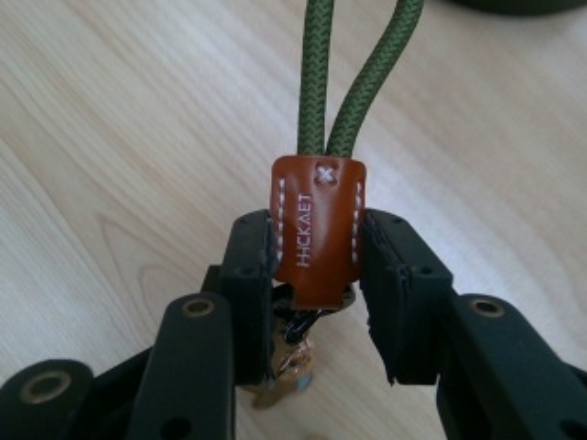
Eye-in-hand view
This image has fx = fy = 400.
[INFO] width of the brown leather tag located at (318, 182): 2 cm
